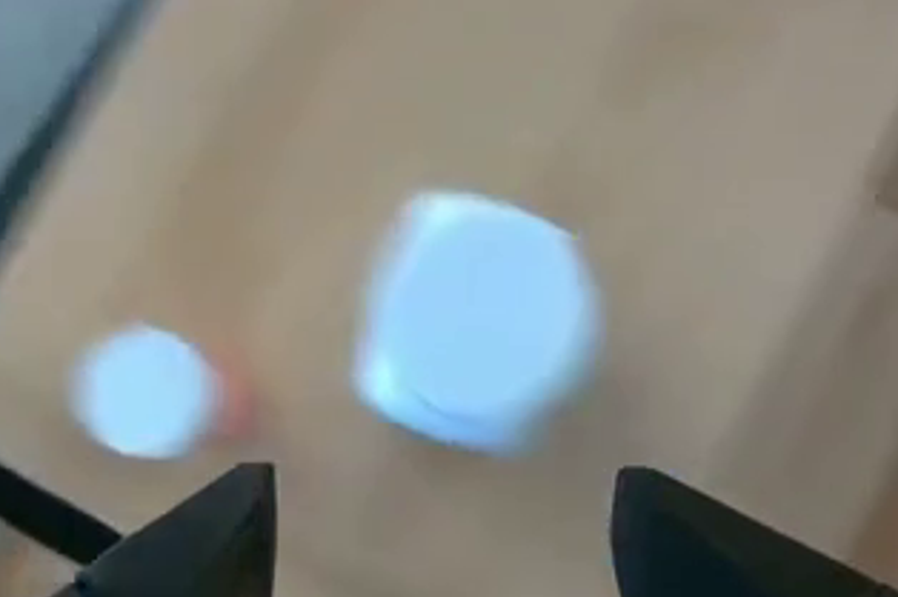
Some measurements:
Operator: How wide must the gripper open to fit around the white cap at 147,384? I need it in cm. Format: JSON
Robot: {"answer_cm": 2.8}
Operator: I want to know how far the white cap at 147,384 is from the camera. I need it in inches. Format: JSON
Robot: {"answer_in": 7.4}
